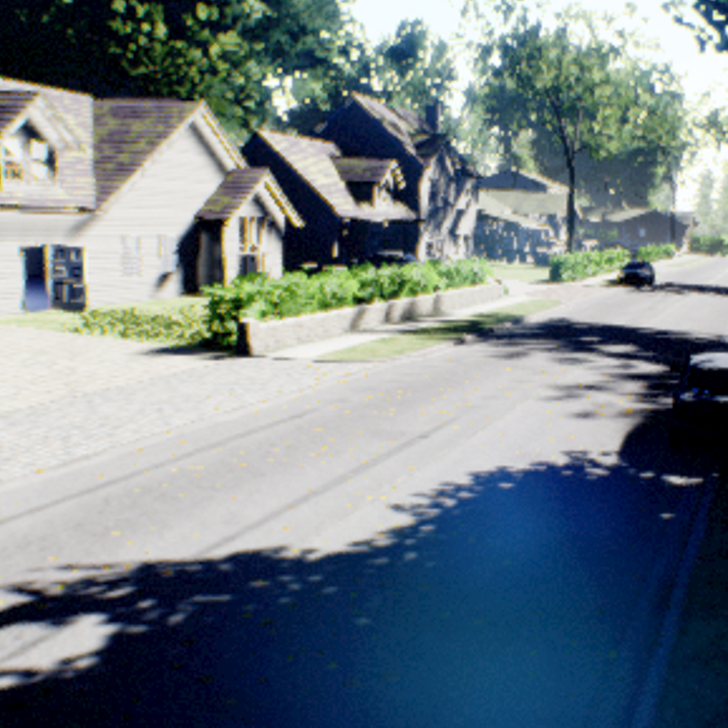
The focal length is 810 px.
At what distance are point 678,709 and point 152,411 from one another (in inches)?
467

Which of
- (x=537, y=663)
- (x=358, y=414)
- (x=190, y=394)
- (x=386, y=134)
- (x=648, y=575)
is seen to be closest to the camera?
(x=537, y=663)

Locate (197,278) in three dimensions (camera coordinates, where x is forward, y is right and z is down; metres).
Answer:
(35.65, -6.64, -3.57)

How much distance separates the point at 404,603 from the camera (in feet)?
28.3

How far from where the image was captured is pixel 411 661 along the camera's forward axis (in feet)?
24.7

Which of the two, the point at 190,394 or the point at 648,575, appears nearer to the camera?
the point at 648,575

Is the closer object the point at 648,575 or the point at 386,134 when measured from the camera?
the point at 648,575

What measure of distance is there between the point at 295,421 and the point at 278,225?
77.6ft

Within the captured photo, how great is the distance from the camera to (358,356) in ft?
73.3

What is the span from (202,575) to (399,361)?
43.9ft

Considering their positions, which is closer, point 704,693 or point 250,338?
point 704,693

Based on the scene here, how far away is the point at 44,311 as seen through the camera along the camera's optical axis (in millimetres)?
29462

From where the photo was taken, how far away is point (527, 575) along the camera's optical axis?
923 centimetres

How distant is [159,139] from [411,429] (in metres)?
21.5

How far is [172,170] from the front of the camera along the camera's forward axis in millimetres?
33668

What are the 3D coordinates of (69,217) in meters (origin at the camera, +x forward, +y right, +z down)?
(29.73, -9.65, -4.94)

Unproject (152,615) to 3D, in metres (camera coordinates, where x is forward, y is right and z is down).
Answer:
(8.51, -2.01, 2.49)

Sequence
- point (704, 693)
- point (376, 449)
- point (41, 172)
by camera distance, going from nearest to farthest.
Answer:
point (704, 693) < point (376, 449) < point (41, 172)

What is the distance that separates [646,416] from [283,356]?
32.2 ft

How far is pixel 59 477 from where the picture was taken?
1261 cm

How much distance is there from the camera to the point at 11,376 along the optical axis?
19.3 m

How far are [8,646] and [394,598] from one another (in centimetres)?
356

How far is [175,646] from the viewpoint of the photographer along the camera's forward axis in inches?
312
